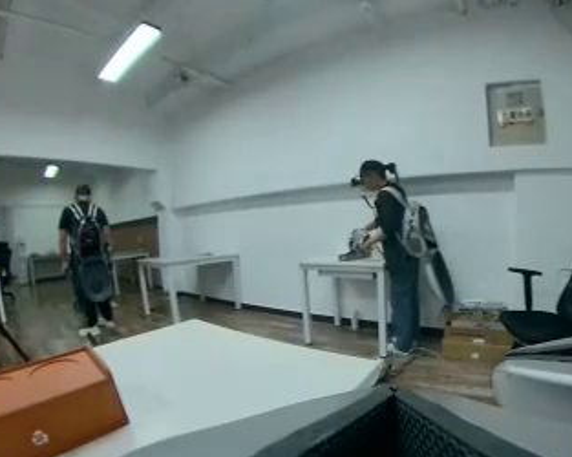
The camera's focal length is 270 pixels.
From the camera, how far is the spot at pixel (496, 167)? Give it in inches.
68.8 inches.
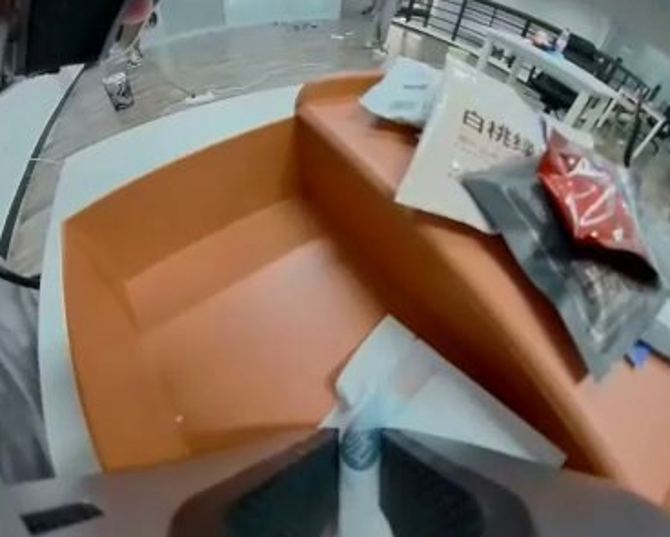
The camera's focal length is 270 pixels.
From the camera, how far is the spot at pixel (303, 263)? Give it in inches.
5.9 inches.
